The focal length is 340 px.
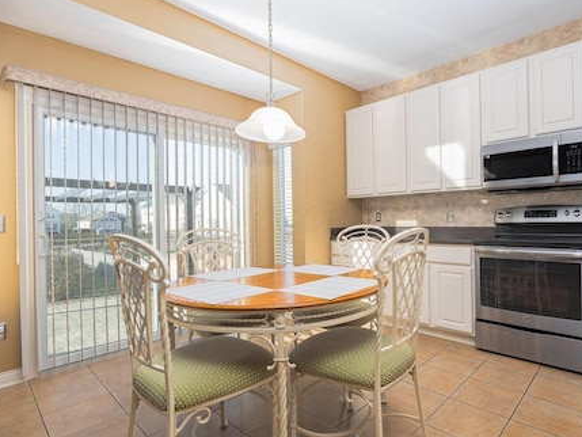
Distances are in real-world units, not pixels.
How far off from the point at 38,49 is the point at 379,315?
301cm

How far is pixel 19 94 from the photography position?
260cm

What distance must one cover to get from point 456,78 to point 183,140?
8.87 ft

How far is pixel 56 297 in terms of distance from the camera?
273 cm

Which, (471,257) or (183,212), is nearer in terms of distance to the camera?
(471,257)

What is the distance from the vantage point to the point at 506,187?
2.57 meters

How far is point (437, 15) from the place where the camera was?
8.36 ft

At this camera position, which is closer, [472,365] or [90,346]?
[472,365]

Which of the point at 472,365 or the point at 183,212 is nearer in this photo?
the point at 472,365

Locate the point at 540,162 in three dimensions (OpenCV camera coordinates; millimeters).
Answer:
(1980, -445, 2385)

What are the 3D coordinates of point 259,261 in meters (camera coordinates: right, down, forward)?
(-0.31, 0.48, 3.85)

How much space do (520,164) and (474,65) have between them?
122 centimetres

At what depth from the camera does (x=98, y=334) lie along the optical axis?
2.92 meters

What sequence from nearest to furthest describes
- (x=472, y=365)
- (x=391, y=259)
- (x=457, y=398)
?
1. (x=391, y=259)
2. (x=457, y=398)
3. (x=472, y=365)

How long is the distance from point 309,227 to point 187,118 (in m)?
1.58

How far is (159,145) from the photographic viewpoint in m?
3.19

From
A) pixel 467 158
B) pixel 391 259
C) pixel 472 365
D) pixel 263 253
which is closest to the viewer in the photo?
pixel 391 259

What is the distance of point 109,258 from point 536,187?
3.54 m

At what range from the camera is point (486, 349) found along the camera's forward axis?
253cm

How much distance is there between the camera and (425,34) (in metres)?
2.82

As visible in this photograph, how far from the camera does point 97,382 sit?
2537 mm

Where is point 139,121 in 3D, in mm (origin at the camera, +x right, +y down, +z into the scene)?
(-1257, -829, 3081)

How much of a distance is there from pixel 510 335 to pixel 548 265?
0.62 m
